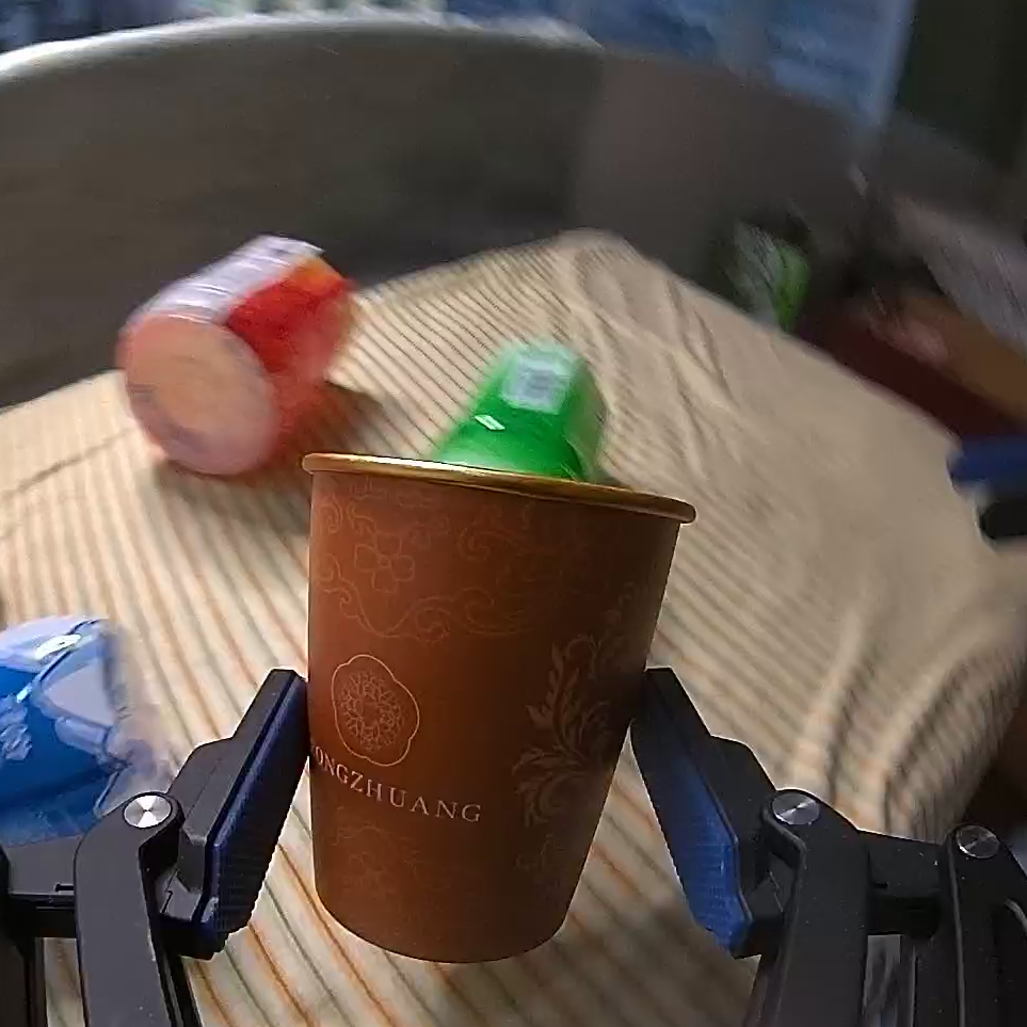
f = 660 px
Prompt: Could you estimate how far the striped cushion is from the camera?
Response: 232 millimeters

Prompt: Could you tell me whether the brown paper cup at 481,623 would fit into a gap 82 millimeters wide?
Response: yes

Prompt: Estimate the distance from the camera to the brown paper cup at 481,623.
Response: 86 millimeters

